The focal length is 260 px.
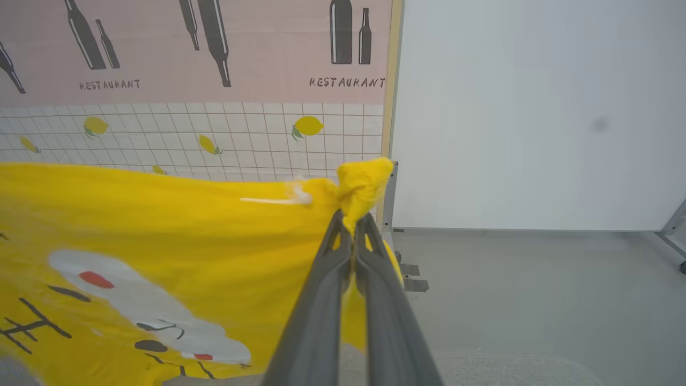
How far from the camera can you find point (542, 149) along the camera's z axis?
764 millimetres

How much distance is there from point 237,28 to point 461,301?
97.7 centimetres

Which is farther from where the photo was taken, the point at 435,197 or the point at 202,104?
the point at 435,197

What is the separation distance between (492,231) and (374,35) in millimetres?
864

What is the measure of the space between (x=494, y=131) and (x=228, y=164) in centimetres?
74.8

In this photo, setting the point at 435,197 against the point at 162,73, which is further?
the point at 435,197

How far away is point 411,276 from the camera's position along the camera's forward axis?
0.93 m

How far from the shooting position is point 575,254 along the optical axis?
3.222 ft

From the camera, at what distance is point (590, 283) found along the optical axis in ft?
2.83

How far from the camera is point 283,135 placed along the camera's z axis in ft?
2.23

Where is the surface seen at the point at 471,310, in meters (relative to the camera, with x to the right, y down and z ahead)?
(0.403, 0.374, 0.820)

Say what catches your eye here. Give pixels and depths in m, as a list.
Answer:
- grey floor (509, 279): 0.910 m
- wooden strip (393, 80): 0.595 m
- plain white wall (536, 107): 0.688 m

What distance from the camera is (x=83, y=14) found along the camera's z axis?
1.766 ft

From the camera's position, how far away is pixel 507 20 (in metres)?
0.57

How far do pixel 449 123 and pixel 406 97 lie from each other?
5.74 inches

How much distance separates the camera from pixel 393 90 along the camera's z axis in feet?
2.00

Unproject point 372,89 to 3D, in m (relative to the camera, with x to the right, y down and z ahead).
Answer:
(0.069, -0.234, 0.608)
